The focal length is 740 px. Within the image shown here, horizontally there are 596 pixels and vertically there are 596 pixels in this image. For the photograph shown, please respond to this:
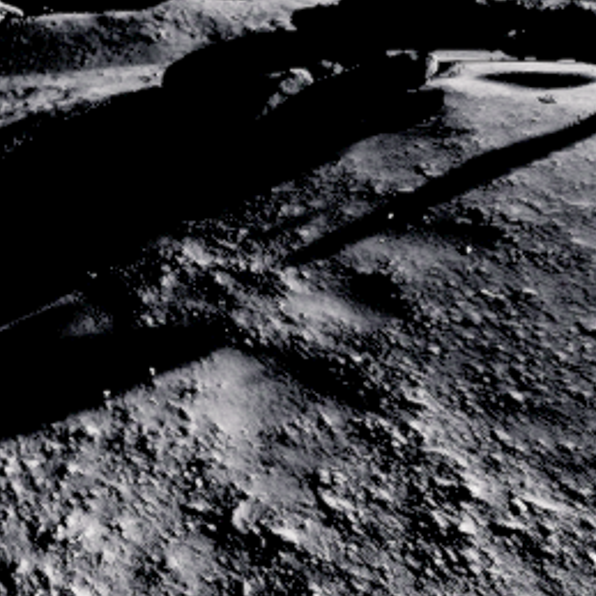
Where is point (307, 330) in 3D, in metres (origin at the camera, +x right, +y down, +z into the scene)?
(0.04, 0.24, 5.33)

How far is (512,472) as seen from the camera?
13.6ft

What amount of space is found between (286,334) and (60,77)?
30528mm

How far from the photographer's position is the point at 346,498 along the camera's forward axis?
3854 millimetres

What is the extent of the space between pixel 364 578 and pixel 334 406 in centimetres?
134

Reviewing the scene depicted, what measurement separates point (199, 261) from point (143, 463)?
2.56 meters

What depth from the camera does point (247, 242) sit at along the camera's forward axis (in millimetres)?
6559

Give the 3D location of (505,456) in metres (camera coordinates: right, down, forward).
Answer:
(1.11, 0.89, 4.27)

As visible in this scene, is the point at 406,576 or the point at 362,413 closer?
the point at 406,576

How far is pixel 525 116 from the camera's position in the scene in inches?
325

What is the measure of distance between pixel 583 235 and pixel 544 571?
3.24 metres

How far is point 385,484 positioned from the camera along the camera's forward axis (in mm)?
3977

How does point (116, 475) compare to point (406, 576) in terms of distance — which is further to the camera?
point (116, 475)

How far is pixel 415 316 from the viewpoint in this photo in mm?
5491

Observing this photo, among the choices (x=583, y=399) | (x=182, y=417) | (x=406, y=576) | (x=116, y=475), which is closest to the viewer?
(x=406, y=576)

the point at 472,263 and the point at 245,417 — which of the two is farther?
the point at 472,263

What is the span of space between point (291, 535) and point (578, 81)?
7.40 m

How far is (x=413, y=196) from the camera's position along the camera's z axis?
6.97 metres

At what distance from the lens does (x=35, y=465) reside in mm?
3838

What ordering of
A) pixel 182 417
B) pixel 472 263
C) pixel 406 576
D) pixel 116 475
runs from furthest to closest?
1. pixel 472 263
2. pixel 182 417
3. pixel 116 475
4. pixel 406 576

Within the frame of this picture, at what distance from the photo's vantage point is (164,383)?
4641 mm

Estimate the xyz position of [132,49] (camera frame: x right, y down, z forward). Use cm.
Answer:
(-750, -1079, 3412)

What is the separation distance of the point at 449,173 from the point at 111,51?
99.7ft
